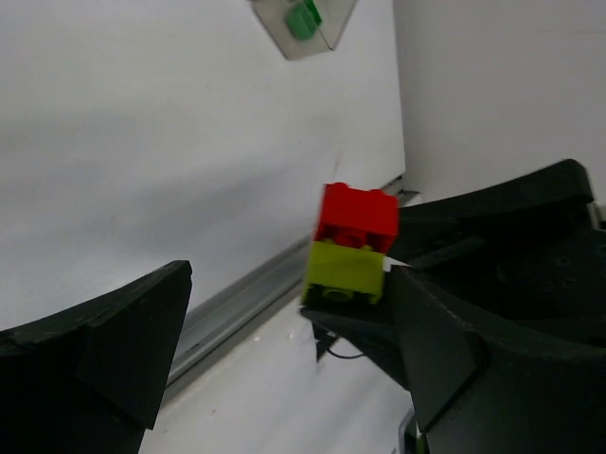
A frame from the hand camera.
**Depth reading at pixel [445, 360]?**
3.5 in.

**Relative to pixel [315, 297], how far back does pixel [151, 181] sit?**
5.6 in.

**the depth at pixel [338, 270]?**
6.2 in.

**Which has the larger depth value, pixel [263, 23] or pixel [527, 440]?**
Pixel [263, 23].

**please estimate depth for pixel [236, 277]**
15.6 in.

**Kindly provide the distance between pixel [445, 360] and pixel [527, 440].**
1.1 in.

